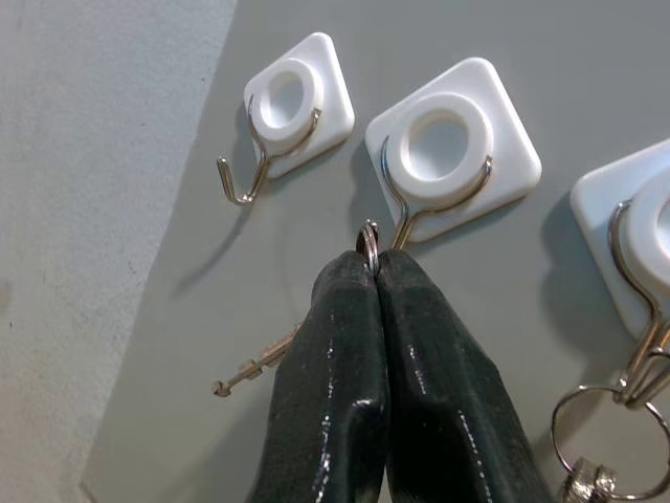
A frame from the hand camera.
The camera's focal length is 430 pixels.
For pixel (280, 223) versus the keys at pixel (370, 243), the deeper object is pixel (280, 223).
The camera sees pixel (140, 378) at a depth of 19 cm.
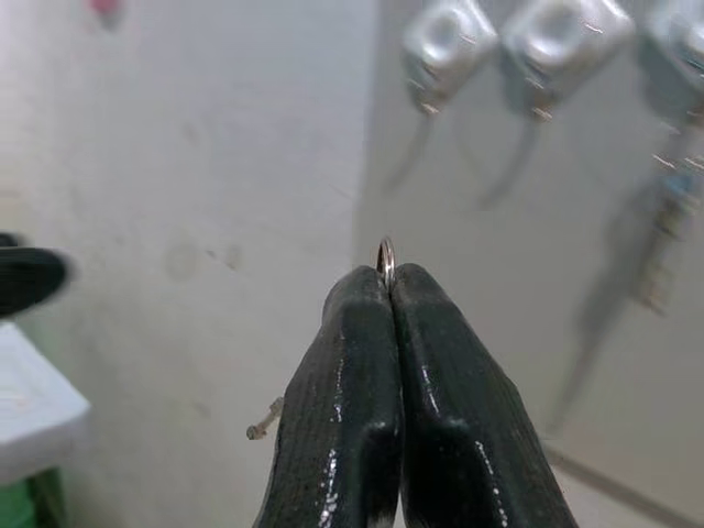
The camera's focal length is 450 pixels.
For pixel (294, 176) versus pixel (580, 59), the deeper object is pixel (294, 176).
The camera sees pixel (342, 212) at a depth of 31 cm.
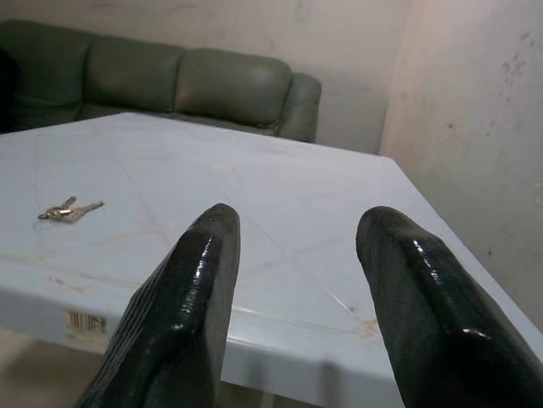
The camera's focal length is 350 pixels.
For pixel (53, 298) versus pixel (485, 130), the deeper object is pixel (485, 130).
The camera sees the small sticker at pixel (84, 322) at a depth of 25 cm.
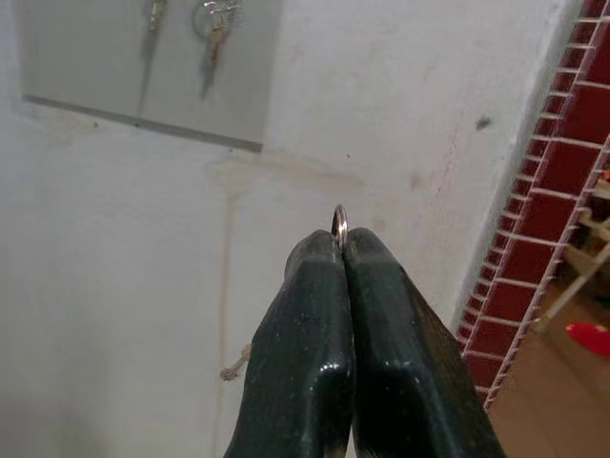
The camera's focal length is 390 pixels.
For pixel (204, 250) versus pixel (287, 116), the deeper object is pixel (204, 250).
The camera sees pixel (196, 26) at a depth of 40 cm.
